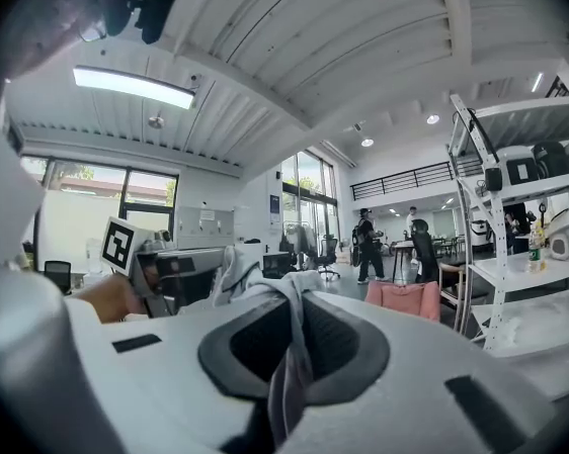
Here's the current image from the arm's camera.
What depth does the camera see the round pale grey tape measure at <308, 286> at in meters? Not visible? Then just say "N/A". N/A
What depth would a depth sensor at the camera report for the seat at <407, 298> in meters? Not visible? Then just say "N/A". 1.04 metres
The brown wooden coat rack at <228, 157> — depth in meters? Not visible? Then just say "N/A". N/A
